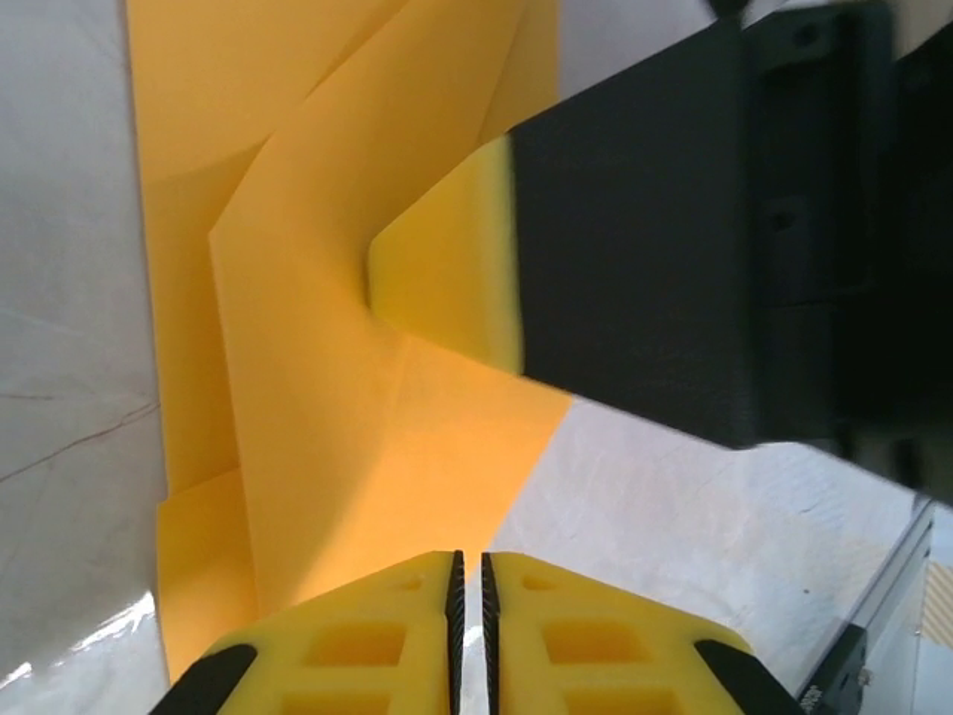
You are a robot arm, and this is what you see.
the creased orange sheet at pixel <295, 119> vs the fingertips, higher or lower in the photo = higher
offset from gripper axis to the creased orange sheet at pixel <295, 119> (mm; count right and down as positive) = -31, -65
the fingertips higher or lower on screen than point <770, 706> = higher
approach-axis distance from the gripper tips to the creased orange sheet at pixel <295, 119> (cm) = 4
